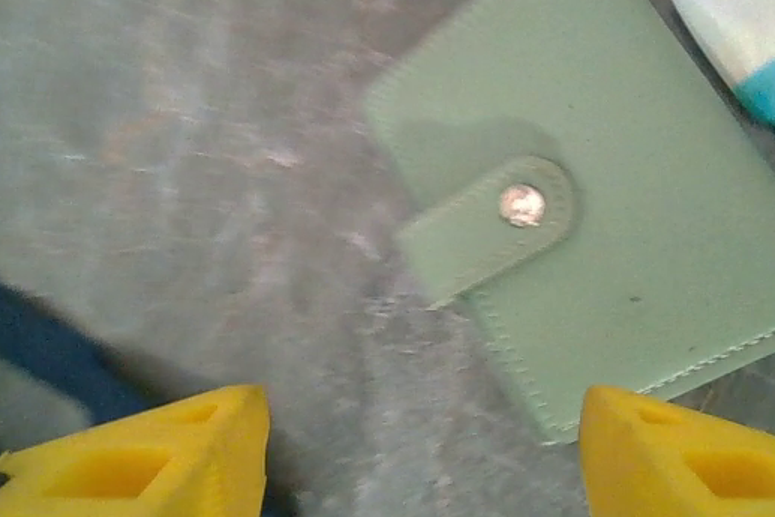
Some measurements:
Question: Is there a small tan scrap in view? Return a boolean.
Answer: false

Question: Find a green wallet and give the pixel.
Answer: (613, 289)

